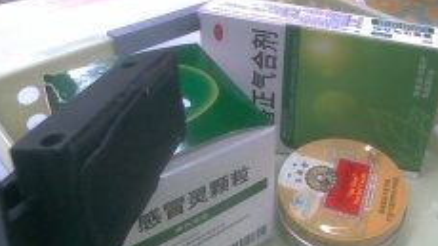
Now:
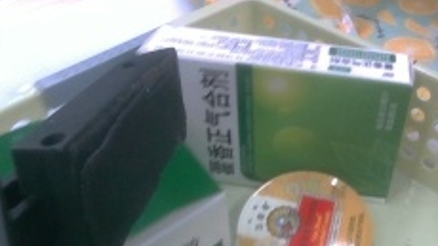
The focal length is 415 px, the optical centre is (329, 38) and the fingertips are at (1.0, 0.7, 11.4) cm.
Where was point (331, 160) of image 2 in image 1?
[368, 128]
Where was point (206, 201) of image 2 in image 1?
[259, 130]
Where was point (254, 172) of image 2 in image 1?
[292, 138]
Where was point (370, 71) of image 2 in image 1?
[410, 38]
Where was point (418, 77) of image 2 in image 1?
out of view
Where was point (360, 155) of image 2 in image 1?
[397, 124]
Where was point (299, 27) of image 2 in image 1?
[341, 8]
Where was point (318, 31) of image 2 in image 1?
[358, 11]
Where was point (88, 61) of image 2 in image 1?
[152, 20]
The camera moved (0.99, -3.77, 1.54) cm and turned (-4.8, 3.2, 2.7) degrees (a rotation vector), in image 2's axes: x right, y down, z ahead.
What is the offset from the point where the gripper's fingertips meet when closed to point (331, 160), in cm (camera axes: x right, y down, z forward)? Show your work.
In image 1: (368, 128)
Lens distortion: small
Corrected for the turn = (368, 128) rotated by (4.8, -3.2, -2.7) degrees = (348, 91)
Parallax in y = 91 - 160 = -69 px
Pixels from centre = 91 - 38 = 53 px
Depth = (focal length * move down - pixels from centre * move ahead) / parallax = (415 * (-3.77) - 53 * 1.54) / (-69) = (-1564.55 - 81.62) / (-69) = -1646.17 / (-69) = 23.9 cm
Right of the camera = (x - centre x) * depth / focal length = (331 - 329) * 23.9 / 415 = 0.1 cm
Down from the camera = (y - centre y) * depth / focal length = (160 - 38) * 23.9 / 415 = 7.0 cm
From the fingertips = (right, down, depth) - fingertips = (0.1, 7.0, 23.9) - (1.0, 0.7, 11.4) = (-0.9, 6.3, 12.5) cm
Between the fingers? no
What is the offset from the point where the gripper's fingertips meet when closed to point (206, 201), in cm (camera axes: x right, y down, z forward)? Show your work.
In image 1: (259, 130)
Lens distortion: small
Corrected for the turn = (259, 130) rotated by (4.8, -3.2, -2.7) degrees = (240, 99)
Parallax in y = 99 - 201 = -102 px
Pixels from centre = 99 - 38 = 61 px
Depth = (focal length * move down - pixels from centre * move ahead) / parallax = (415 * (-3.77) - 61 * 1.54) / (-102) = (-1564.55 - 93.94) / (-102) = -1658.49 / (-102) = 16.3 cm
Right of the camera = (x - centre x) * depth / focal length = (206 - 329) * 16.3 / 415 = -4.8 cm
Down from the camera = (y - centre y) * depth / focal length = (201 - 38) * 16.3 / 415 = 6.4 cm
From the fingertips = (right, down, depth) - fingertips = (-4.8, 6.4, 16.3) - (1.0, 0.7, 11.4) = (-5.8, 5.7, 4.9) cm
Between the fingers? no
